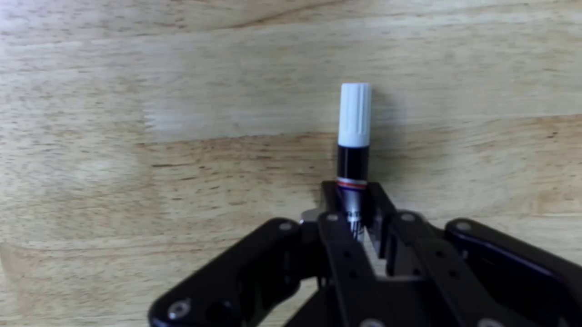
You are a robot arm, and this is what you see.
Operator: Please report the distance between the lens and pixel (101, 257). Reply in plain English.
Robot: It's roughly 18.8 cm from the lens.
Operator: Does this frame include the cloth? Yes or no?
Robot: no
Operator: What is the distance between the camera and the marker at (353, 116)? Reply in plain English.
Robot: Close to 15.1 cm.
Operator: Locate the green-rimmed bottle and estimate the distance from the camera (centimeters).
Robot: I don't see the green-rimmed bottle anywhere in the frame.
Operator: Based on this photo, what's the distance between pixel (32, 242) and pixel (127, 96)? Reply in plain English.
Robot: Around 10.3 cm, point to point.
